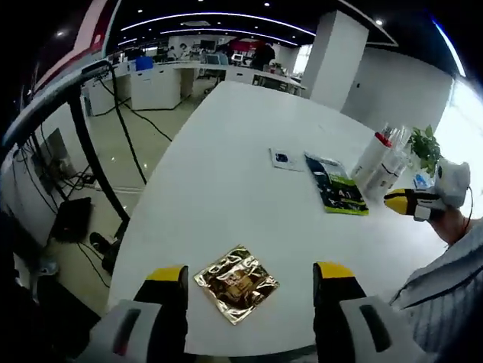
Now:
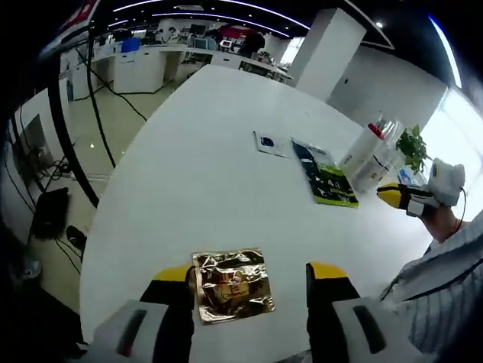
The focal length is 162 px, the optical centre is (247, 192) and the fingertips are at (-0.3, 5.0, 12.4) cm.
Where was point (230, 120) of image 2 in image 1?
[247, 138]
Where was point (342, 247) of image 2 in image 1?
[351, 253]
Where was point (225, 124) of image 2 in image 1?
[242, 143]
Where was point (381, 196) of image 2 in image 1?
[387, 203]
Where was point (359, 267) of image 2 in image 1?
[367, 272]
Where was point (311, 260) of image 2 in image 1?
[319, 261]
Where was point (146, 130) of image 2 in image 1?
[170, 151]
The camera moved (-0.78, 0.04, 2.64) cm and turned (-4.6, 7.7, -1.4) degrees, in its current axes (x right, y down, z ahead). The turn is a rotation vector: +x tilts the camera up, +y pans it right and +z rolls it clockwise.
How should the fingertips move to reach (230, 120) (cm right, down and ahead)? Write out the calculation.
Match in image 1: (247, 138)
Lens distortion: small
With the camera's turn undone = (247, 138) rotated by (4.6, -7.7, 1.4) degrees = (226, 122)
Parallax in x = 226 - 230 = -4 px, too small to triangulate
Depth ~ 28.3 cm
Right of the camera ~ -3.1 cm
Down from the camera ~ -13.6 cm
Offset = (right, down, depth) - fingertips = (-3.1, -13.6, 28.3) - (-0.3, 5.0, 12.4) = (-2.8, -18.6, 15.9) cm
Between the fingers? no
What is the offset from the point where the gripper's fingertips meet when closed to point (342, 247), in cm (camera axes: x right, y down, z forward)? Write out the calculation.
Match in image 1: (351, 253)
Lens distortion: too large to triangulate
Depth ~ 17.6 cm
Right of the camera ~ 12.4 cm
Down from the camera ~ 7.1 cm
Offset = (right, down, depth) - fingertips = (12.4, 7.1, 17.6) - (-0.3, 5.0, 12.4) = (12.7, 2.1, 5.2) cm
Between the fingers? no
